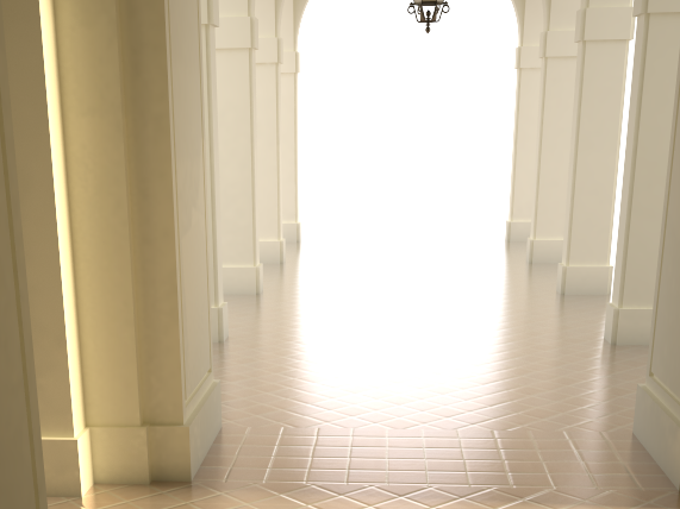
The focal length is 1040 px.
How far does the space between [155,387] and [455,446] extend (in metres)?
2.53

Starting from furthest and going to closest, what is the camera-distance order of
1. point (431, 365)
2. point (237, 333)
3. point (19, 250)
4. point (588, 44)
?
point (588, 44) → point (237, 333) → point (431, 365) → point (19, 250)

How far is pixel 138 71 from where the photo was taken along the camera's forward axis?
7.25 m

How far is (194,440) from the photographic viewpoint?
7.67m

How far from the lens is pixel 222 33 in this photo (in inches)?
634

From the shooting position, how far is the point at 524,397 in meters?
10.0

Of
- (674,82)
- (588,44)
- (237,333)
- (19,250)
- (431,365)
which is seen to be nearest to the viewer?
(19,250)

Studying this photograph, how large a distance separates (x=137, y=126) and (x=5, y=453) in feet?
12.2

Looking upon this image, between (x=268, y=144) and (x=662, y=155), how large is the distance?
928 centimetres

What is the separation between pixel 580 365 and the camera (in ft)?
37.4

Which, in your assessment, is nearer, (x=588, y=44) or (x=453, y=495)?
(x=453, y=495)

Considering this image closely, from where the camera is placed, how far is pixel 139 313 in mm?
7433

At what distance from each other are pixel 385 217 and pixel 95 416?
2354 centimetres

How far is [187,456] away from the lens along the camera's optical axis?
7.49 meters

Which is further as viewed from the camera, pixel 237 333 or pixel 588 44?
pixel 588 44

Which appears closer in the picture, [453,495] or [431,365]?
[453,495]

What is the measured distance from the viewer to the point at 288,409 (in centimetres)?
957

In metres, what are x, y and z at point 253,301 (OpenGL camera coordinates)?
(-1.30, -0.70, -15.83)

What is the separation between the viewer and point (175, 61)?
752 cm

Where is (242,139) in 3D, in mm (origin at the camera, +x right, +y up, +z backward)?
(-1474, 1673, -16301)

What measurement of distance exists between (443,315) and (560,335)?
1950 mm

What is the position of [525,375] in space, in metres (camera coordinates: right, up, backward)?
(1.93, -1.25, -10.96)

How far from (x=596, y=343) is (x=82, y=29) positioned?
7648mm
